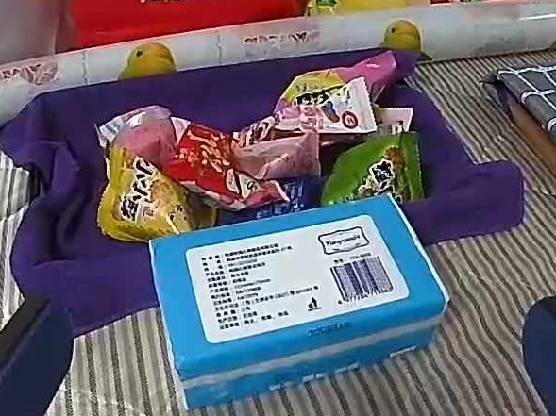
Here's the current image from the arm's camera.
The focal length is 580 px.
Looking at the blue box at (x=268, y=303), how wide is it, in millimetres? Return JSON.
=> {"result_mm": 98}
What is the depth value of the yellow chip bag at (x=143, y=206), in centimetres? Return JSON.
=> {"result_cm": 37.5}
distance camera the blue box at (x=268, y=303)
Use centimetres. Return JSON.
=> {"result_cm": 30.3}
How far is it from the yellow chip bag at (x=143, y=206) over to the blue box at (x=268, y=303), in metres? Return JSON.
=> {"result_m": 0.121}
